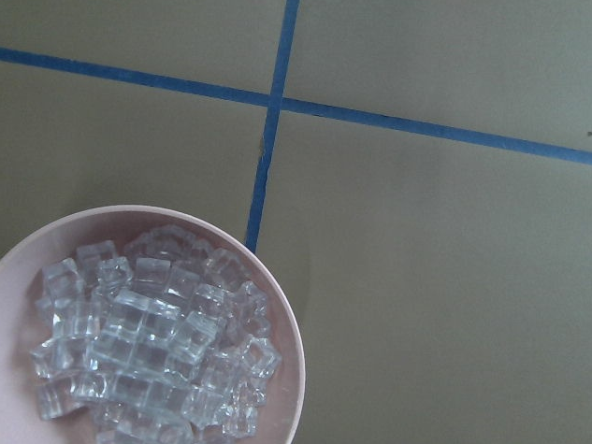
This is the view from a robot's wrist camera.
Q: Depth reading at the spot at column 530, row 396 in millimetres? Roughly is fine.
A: 362mm
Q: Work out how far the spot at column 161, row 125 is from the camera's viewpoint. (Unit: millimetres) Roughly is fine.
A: 346mm
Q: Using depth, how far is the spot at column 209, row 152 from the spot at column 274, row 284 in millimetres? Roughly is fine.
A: 143mm
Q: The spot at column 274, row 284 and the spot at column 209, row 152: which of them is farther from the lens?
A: the spot at column 209, row 152
